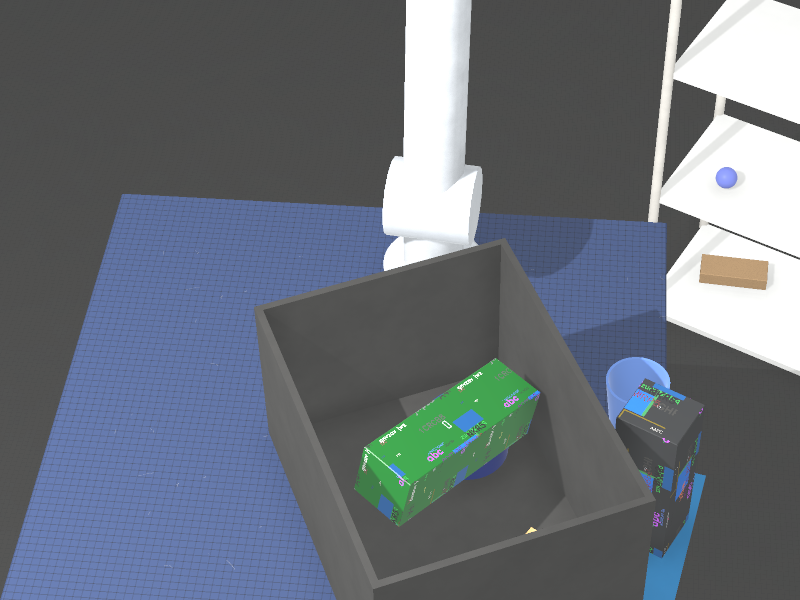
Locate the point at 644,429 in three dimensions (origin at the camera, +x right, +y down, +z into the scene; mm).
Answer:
(256, 136, 1904)

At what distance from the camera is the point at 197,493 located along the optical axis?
2115 mm

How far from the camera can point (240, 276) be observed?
7.726 feet

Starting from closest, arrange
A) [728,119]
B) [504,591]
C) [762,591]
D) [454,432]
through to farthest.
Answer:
[504,591] → [454,432] → [762,591] → [728,119]

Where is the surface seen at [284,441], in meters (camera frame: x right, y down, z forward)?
(-0.131, 0.161, 2.066)

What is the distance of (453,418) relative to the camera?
6.563 ft

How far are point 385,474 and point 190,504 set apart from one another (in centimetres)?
28.3

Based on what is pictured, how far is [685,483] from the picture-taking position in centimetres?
198.9

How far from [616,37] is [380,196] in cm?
74.5

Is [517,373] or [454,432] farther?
[517,373]

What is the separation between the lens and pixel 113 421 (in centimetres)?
219.2

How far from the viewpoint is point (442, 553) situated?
80.46 inches

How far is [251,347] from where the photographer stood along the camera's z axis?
7.446 ft

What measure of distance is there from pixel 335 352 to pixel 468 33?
0.398 meters

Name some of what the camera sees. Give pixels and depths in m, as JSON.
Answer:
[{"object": "box", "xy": [663, 453], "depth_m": 1.910}]

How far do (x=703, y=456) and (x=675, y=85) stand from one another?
1.050 m

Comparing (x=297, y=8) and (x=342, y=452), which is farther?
(x=297, y=8)

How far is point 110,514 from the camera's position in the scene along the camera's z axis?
82.54 inches
